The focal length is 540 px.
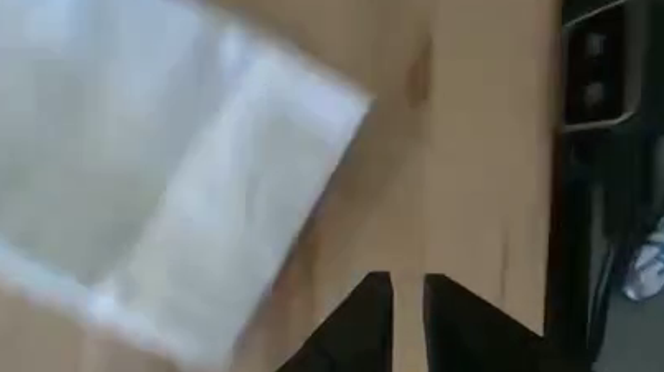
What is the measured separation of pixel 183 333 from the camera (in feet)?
0.707

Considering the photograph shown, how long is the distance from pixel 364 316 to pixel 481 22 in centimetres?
18.1

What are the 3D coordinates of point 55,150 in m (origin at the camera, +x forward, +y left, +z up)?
(0.210, 0.107, 0.013)

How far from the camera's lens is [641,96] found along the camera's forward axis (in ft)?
0.576

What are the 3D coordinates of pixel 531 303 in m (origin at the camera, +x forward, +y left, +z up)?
(0.228, -0.087, -0.052)

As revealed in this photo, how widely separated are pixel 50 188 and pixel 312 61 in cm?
11.4

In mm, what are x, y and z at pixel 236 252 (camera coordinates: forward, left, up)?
(218, 39, -27)

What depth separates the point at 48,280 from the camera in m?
0.208

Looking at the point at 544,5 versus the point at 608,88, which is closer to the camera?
the point at 608,88

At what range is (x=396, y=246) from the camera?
22.3cm

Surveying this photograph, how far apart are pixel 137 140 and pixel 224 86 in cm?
4.0

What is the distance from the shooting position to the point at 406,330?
8.78 inches

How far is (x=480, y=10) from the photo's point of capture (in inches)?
8.88

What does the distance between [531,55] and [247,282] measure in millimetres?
154

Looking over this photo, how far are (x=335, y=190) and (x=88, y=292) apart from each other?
0.105 m

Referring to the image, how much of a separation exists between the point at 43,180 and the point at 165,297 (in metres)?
0.065

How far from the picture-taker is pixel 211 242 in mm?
216

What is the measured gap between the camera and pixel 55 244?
0.688 ft

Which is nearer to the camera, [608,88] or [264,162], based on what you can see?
[608,88]

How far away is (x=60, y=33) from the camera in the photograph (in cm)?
21.0
